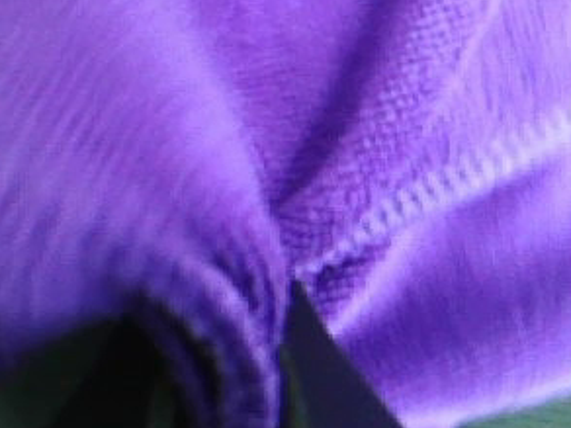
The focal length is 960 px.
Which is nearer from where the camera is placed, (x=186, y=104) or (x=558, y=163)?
(x=186, y=104)

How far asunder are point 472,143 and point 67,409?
2.99 inches

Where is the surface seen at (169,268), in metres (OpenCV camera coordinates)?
(-0.013, 0.006, 0.105)

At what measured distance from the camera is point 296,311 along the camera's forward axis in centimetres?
10.9

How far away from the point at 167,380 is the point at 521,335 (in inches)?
2.96

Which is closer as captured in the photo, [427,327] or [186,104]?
[186,104]

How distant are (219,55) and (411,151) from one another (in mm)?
31

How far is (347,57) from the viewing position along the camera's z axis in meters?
0.13

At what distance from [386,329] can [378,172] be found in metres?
0.02

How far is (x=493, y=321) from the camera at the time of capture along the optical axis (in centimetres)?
15.1

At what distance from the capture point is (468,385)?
15.0 cm

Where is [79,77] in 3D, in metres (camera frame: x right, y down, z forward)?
(-0.025, -0.017, 0.116)

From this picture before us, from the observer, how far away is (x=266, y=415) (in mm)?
92

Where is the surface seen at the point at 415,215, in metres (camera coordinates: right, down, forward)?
(0.018, 0.000, 0.139)

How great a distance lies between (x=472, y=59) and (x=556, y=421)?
0.216ft

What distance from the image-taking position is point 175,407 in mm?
92

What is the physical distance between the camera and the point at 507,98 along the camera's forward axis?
5.68 inches

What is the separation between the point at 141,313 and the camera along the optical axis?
0.10 m

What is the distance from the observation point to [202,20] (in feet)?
0.41

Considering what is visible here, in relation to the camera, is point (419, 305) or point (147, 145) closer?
point (147, 145)
